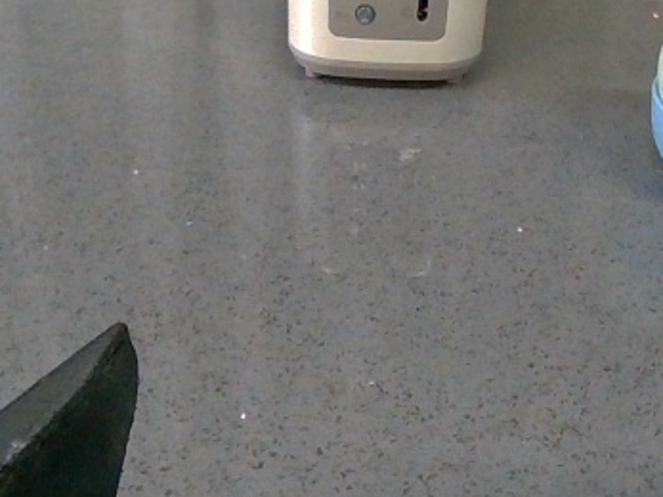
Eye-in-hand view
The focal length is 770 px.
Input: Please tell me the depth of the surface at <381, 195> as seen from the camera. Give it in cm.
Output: Around 45.6 cm
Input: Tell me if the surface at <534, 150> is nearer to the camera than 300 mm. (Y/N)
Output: N
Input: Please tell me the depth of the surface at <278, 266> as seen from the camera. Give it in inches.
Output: Around 15.8 in
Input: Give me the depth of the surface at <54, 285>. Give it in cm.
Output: Around 38.9 cm
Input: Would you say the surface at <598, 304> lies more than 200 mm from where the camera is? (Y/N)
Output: Y
